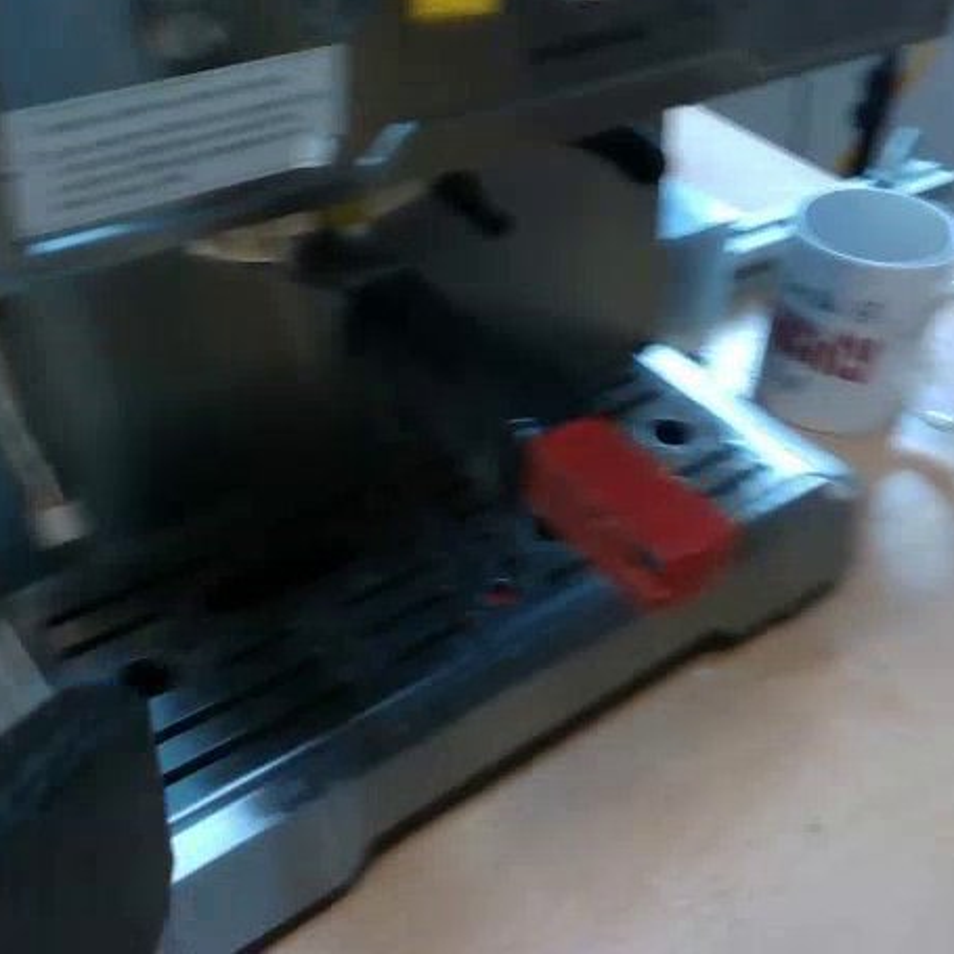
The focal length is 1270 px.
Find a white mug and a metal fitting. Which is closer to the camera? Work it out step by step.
White mug: at (877, 309), depth ≈ 57.4 cm
Metal fitting: at (913, 168), depth ≈ 80.3 cm
Comparison: 57.4 < 80.3
Closer: white mug
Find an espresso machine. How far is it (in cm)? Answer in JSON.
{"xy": [284, 137], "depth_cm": 26.5}
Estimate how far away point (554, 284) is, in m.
0.50
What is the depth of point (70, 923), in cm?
10.2
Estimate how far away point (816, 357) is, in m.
0.60
